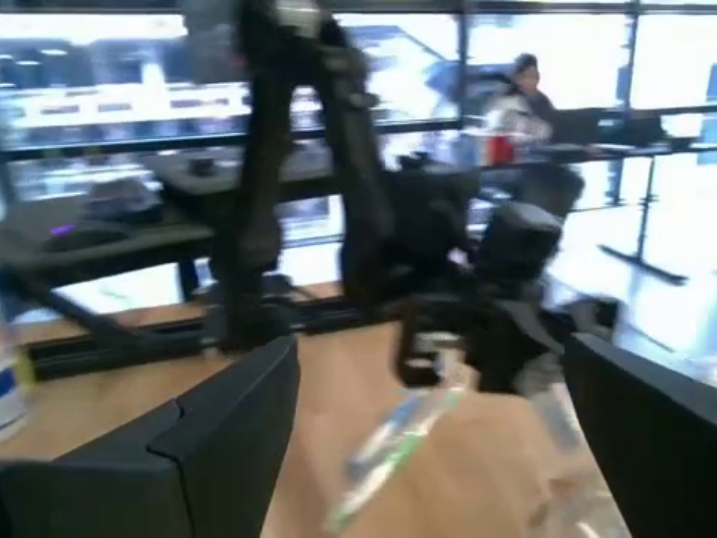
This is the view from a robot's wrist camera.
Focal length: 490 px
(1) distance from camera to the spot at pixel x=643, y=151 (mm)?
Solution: 2443 mm, roughly.
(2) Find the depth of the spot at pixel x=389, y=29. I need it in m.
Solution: Looks like 3.301 m.
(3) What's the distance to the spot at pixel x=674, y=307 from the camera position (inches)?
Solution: Around 92.4 in.
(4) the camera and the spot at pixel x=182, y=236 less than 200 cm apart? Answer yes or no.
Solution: Yes
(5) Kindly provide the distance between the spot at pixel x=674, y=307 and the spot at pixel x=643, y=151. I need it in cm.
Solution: I get 83.1 cm.
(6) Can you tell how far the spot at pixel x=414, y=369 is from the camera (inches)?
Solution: 11.4 in or so.
